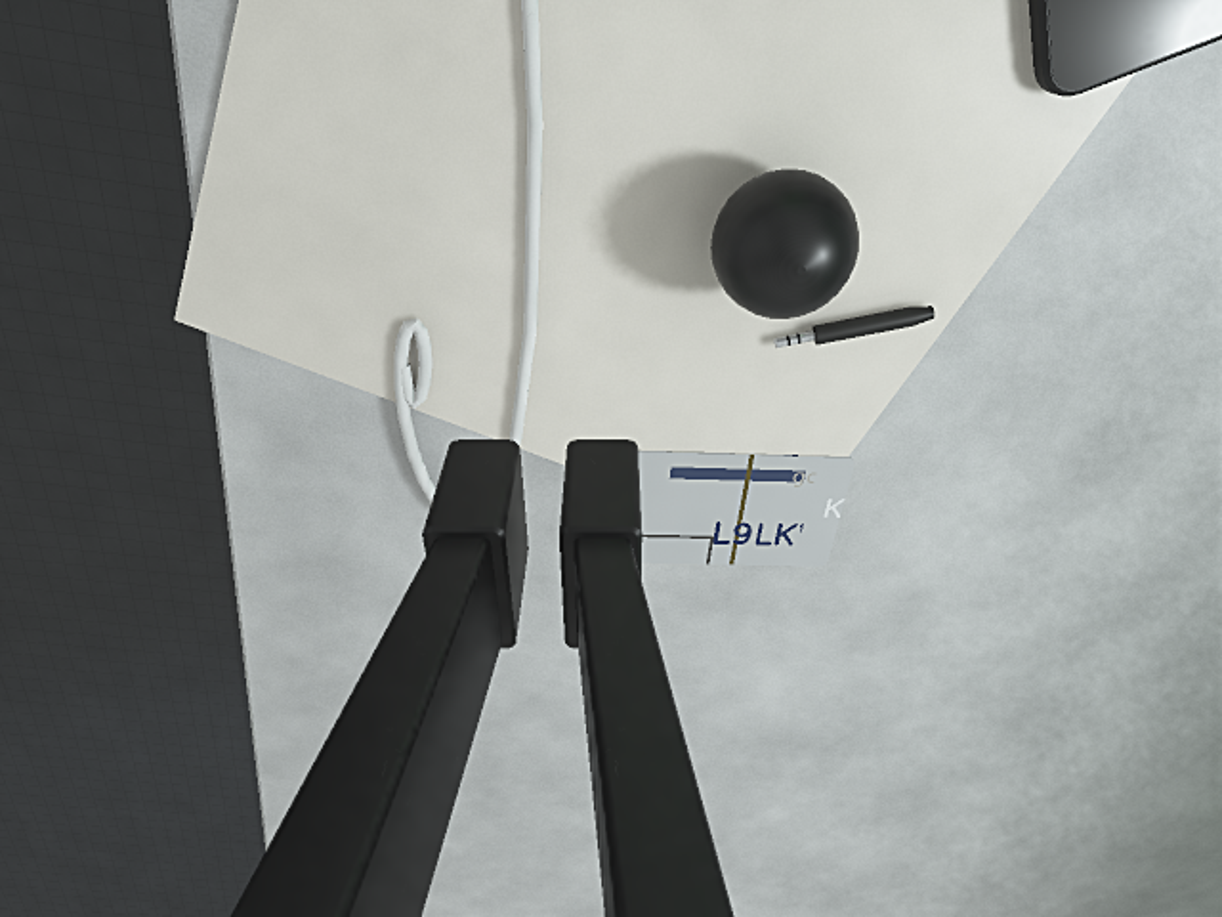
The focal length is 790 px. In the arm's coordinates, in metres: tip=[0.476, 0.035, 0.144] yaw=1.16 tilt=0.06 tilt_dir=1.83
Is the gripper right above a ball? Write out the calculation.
Ball: pixel (785, 243)
Spot straight below the gripper: (559, 209)
Offset right in the image: about 0.062 m
Offset up in the image: about 0.001 m
Image right, in the arm's axes = (cos(yaw), sin(yaw)) = (cos(1.16), sin(1.16)) = (0.399, 0.917)
Image up, in the arm's axes = (-sin(yaw), cos(yaw)) = (-0.917, 0.399)
Move = offset right * image right + offset up * image up = 0.062 * (0.399, 0.917) + 0.001 * (-0.917, 0.399) = (0.024, 0.057) m
New position = tip + move = (0.476, 0.035) + (0.024, 0.057) = (0.500, 0.092) m
Length of the move = sqrt(0.024^2 + 0.057^2) = 0.062 m
Lined up (within 0.02 m)? 0.062 >= 0.02, so no
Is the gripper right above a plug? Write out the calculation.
Plug: pixel (860, 325)
Spot straight below the gripper: (559, 209)
Offset right in the image: about 0.100 m
Offset up in the image: about -0.038 m
Image right, in the arm's axes = (cos(yaw), sin(yaw)) = (cos(1.16), sin(1.16)) = (0.399, 0.917)
Image up, in the arm's axes = (-sin(yaw), cos(yaw)) = (-0.917, 0.399)
Move = offset right * image right + offset up * image up = 0.100 * (0.399, 0.917) + (-0.038) * (-0.917, 0.399) = (0.075, 0.077) m
New position = tip + move = (0.476, 0.035) + (0.075, 0.077) = (0.551, 0.112) m
Length of the move = sqrt(0.075^2 + 0.077^2) = 0.107 m
Lined up (within 0.02 m)? 0.107 >= 0.02, so no
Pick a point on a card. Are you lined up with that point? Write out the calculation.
Card: pixel (739, 507)
Spot straight below the gripper: (559, 209)
Offset right in the image: about 0.067 m
Offset up in the image: about -0.117 m
Image right, in the arm's axes = (cos(yaw), sin(yaw)) = (cos(1.16), sin(1.16)) = (0.399, 0.917)
Image up, in the arm's axes = (-sin(yaw), cos(yaw)) = (-0.917, 0.399)
Move = offset right * image right + offset up * image up = 0.067 * (0.399, 0.917) + (-0.117) * (-0.917, 0.399) = (0.134, 0.015) m
New position = tip + move = (0.476, 0.035) + (0.134, 0.015) = (0.610, 0.050) m
Length of the move = sqrt(0.134^2 + 0.015^2) = 0.135 m
Lined up (within 0.02 m)? 0.135 >= 0.02, so no
